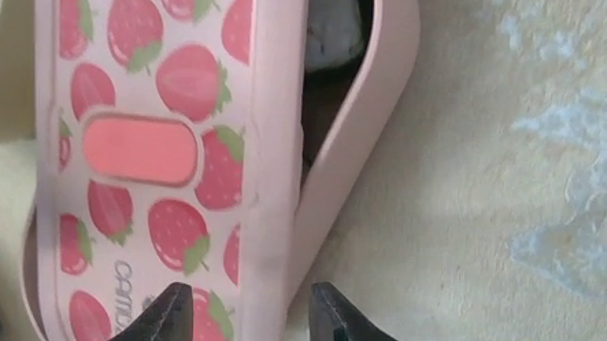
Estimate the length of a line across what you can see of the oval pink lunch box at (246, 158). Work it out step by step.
Real span ≈ 11.0 cm
Opposite edges: (38, 150), (362, 163)
Apparent span = sqrt((362 - 38)^2 + (163 - 150)^2) = 324 px
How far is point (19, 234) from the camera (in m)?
0.308
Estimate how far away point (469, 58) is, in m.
0.180
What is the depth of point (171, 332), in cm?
10.8
